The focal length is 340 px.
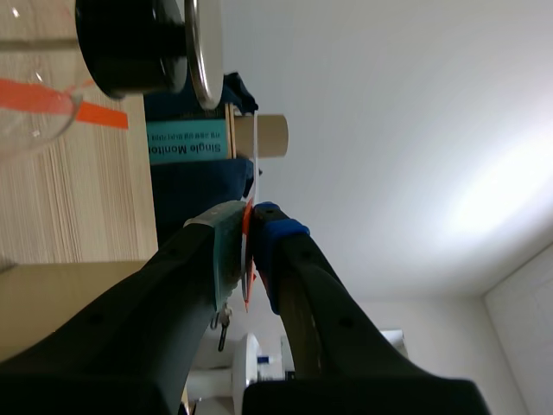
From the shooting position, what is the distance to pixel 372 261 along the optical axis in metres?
1.896

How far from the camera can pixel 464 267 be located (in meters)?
1.997

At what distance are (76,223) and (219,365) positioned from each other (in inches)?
90.71

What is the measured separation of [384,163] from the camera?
4.080 feet

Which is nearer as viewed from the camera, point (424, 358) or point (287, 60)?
point (287, 60)

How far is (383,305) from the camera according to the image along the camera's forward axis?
7.973 ft

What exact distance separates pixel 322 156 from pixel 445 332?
181.3 cm

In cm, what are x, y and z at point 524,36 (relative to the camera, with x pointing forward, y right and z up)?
(85.9, 62.4, 43.5)

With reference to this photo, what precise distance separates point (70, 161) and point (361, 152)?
1030 mm

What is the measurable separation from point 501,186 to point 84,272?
5.053 ft

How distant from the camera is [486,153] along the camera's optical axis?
3.950ft

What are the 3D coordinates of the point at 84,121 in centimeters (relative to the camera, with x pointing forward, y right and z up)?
(30.8, -18.2, 7.7)

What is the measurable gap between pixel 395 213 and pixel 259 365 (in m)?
1.530

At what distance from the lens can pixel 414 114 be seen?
3.468ft

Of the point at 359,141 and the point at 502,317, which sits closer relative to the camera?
the point at 359,141

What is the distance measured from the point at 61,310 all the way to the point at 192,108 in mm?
423

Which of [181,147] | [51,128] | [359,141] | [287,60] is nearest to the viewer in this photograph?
[51,128]

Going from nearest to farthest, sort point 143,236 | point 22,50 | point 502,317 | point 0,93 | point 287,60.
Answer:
1. point 22,50
2. point 0,93
3. point 143,236
4. point 287,60
5. point 502,317

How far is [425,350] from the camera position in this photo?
2.263m

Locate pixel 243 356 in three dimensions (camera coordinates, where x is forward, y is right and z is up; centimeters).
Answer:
(205.7, -23.7, -92.3)

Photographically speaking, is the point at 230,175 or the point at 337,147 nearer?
the point at 230,175

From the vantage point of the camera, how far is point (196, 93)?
0.364 ft

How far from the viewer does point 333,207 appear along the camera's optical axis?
1.468 meters
